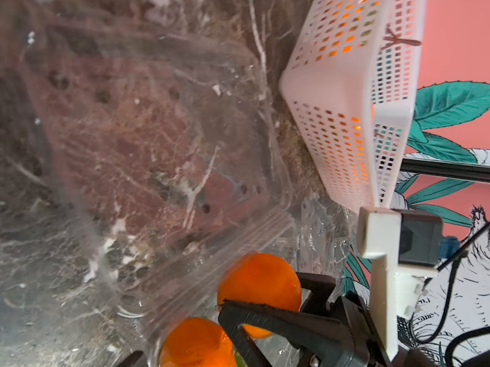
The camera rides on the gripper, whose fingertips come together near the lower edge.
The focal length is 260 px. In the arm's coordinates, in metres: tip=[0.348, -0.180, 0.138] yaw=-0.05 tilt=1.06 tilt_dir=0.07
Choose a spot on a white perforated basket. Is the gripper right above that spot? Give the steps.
White perforated basket: pixel (351, 111)
Going straight down, the gripper lands at: (90, 270)
Offset right in the picture ~ 0.186 m
Offset up in the picture ~ 0.079 m
Picture right, in the arm's axes = (cos(yaw), sin(yaw)) = (cos(-0.05), sin(-0.05)) = (0.999, -0.050)
Picture up, in the arm's axes = (-sin(yaw), cos(yaw)) = (0.050, 0.999)
Move = offset right * picture right + offset up * picture up = 0.186 * (0.999, -0.050) + 0.079 * (0.050, 0.999) = (0.190, 0.070) m
Target = tip + move = (0.348, -0.180) + (0.190, 0.070) = (0.538, -0.110) m
Distance to move = sqrt(0.190**2 + 0.070**2) = 0.202 m
Lined up (within 0.02 m)? 0.202 >= 0.02, so no
